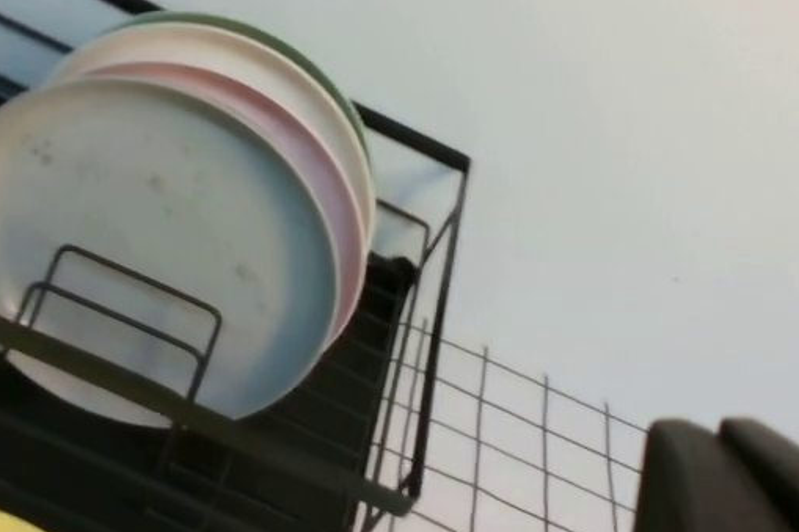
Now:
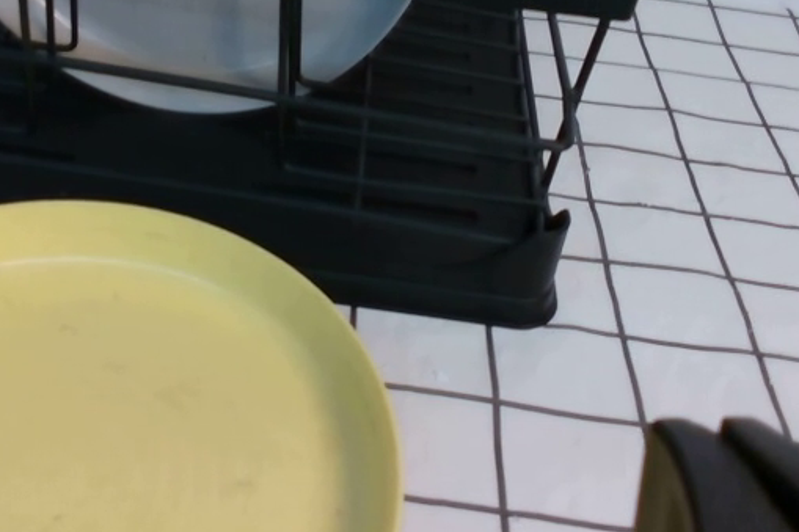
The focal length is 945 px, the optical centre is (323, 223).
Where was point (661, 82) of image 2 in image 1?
[478, 457]
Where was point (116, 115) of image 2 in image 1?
[37, 402]
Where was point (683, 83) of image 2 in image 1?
[495, 463]
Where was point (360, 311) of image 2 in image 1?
out of view
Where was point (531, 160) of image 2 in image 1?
[344, 528]
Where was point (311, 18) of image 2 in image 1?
[211, 373]
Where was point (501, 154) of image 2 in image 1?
[324, 516]
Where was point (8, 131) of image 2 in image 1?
out of view
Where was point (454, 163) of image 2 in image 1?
[286, 514]
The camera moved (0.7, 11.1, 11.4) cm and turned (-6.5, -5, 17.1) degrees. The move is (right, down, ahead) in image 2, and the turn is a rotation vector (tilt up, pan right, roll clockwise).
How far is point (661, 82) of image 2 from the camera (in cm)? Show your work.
In image 1: (478, 457)
Lens distortion: small
With the camera's turn undone = (478, 457) rotated by (6.5, 5, -17.1) degrees = (606, 283)
Shift in y = 283 - 82 = 201 px
Pixels from centre = 283 - 223 = 60 px
Depth = (focal length * move down - pixels from centre * move ahead) / shift = (945 * 11.1 - 60 * 11.4) / 201 = (10489.5 - 684) / 201 = 9805.5 / 201 = 48.8 cm
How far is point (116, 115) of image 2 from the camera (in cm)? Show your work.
In image 1: (37, 402)
Lens distortion: small
With the camera's turn undone = (37, 402) rotated by (6.5, 5, -17.1) degrees = (175, 353)
Shift in y = 353 - 115 = 238 px
Pixels from centre = 353 - 223 = 130 px
Depth = (focal length * move down - pixels from centre * move ahead) / shift = (945 * 11.1 - 130 * 11.4) / 238 = (10489.5 - 1482) / 238 = 9007.5 / 238 = 37.8 cm
